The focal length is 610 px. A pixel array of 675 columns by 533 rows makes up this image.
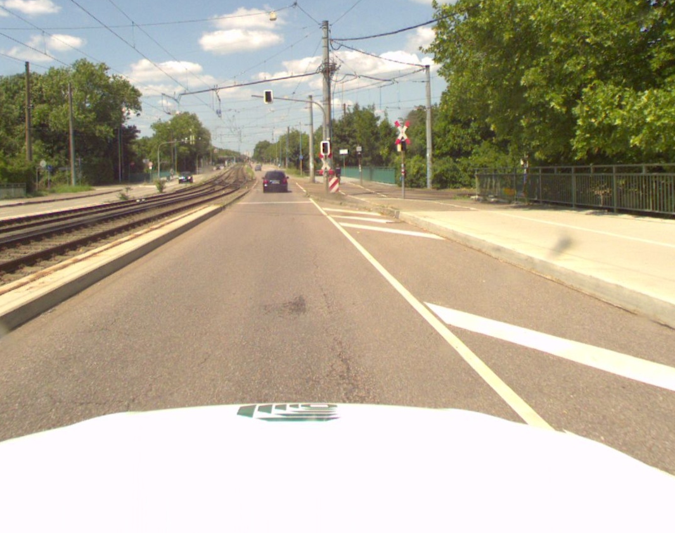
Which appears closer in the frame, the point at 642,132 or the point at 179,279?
the point at 179,279

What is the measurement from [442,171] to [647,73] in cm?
2283

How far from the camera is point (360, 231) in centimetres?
1601

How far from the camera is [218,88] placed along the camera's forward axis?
40.2 metres

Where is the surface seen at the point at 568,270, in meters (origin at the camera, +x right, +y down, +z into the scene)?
(3.02, 0.01, 8.61)

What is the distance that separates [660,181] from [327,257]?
33.7 feet

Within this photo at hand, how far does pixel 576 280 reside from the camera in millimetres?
8388

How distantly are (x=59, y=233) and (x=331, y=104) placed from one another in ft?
80.3

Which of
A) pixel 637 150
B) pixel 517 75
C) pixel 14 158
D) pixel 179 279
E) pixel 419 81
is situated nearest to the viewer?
pixel 179 279

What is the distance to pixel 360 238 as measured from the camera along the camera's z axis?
568 inches

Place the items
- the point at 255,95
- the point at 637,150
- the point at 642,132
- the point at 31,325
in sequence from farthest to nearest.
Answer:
the point at 255,95 → the point at 637,150 → the point at 642,132 → the point at 31,325

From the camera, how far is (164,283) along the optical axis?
8564mm

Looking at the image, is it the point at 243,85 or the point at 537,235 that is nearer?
the point at 537,235

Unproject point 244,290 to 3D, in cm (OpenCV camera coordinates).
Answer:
(-125, 30, 814)

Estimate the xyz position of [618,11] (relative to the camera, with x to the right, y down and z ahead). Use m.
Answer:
(6.72, -6.09, 14.79)

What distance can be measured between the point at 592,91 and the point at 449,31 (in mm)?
7359

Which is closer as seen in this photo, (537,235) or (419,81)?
(537,235)

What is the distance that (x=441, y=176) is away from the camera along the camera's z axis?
1628 inches

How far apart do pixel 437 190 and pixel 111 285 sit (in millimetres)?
34821

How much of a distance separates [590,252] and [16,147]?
5448 centimetres

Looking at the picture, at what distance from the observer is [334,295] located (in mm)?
7847

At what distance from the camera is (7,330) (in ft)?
19.5

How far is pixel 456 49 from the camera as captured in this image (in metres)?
19.9
